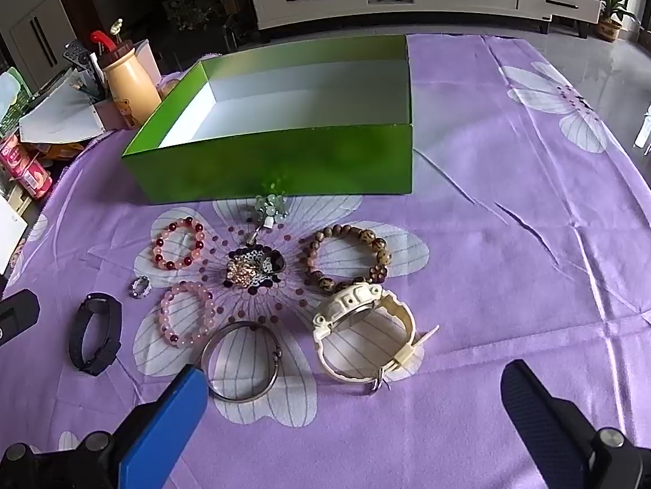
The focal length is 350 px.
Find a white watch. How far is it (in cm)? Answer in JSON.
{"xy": [363, 296], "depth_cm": 21.0}
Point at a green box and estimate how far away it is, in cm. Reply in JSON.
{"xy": [303, 116], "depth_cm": 38.6}
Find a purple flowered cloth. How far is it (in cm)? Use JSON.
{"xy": [531, 240], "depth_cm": 26.4}
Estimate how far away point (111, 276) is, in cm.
28.9
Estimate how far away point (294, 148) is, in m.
0.264
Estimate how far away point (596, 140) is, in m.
0.328
